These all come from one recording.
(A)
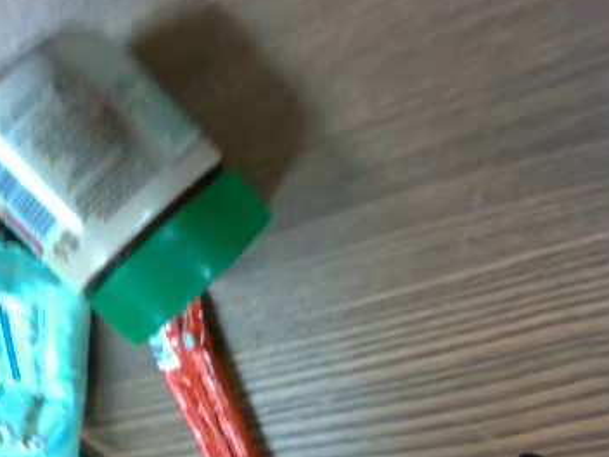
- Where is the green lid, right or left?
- Left.
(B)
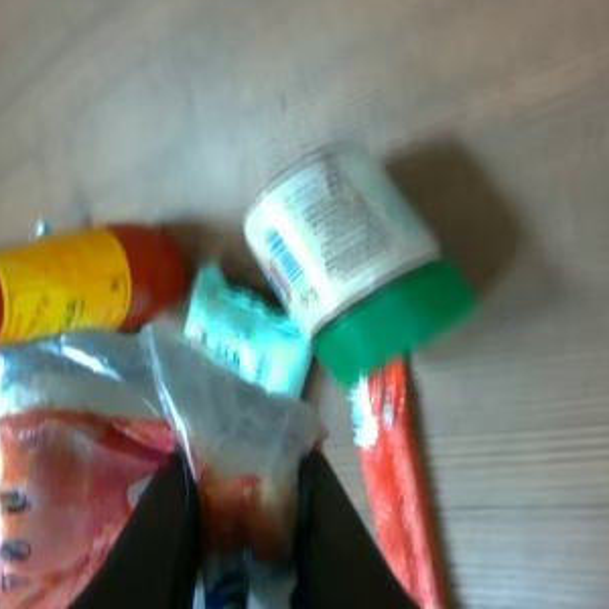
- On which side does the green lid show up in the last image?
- Right.
